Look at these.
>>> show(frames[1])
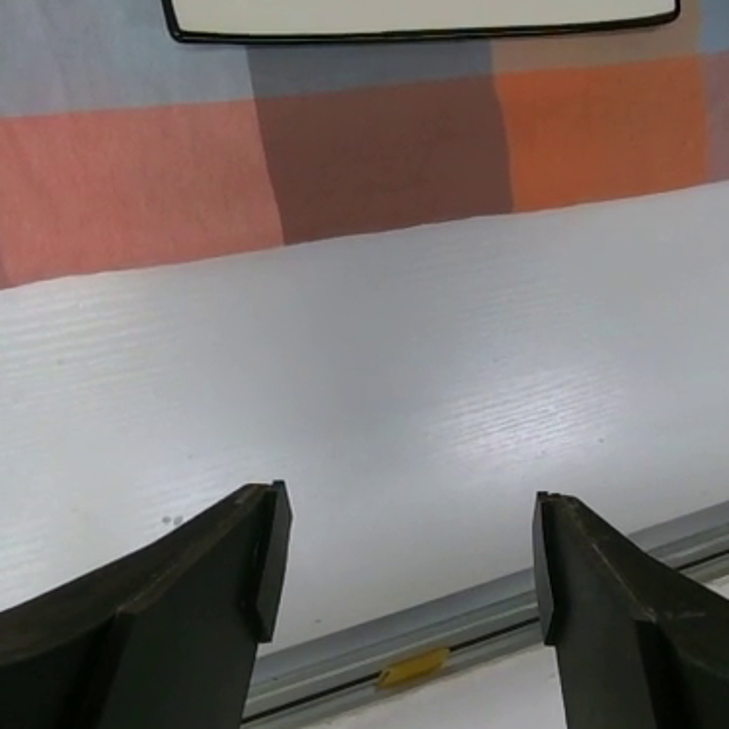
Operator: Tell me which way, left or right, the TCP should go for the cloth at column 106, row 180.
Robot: left
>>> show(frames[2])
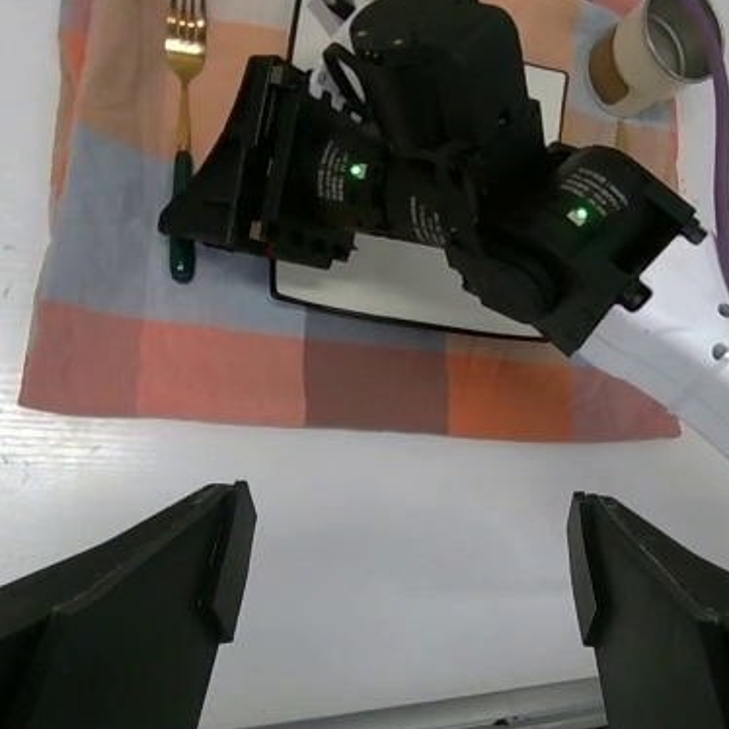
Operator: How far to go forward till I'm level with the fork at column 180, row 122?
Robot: 370 mm
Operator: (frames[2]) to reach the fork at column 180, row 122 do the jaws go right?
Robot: no
